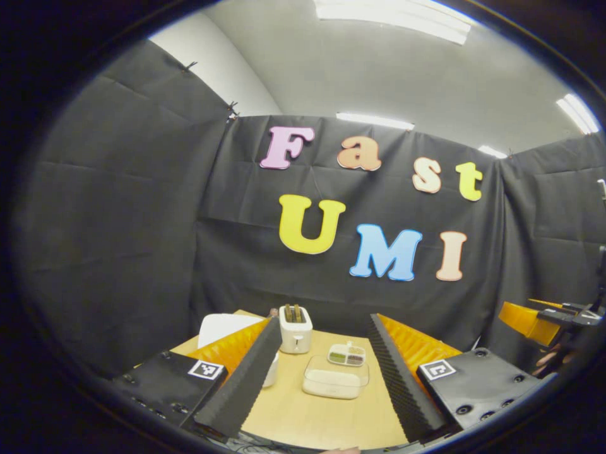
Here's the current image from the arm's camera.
Q1. I want to know how far the spot at [261, 180] is from the spot at [372, 91].
A. 1163 mm B. 8987 mm C. 4545 mm D. 2299 mm
A1. D.

Q2. I'm wondering how far the spot at [367, 279] is from the spot at [154, 205].
A. 556 mm B. 1189 mm
A2. B.

Q3. How far is the spot at [367, 279] from me, looking through this camera?
A. 944 mm B. 590 mm
A3. A.

Q4. Distance of the spot at [465, 326] from the lens?
A. 293 mm B. 621 mm C. 65 mm D. 138 mm
A4. B.

Q5. Measure the straight-line distance from the spot at [458, 123] to the spot at [465, 326].
A. 6021 mm B. 3038 mm
A5. B.

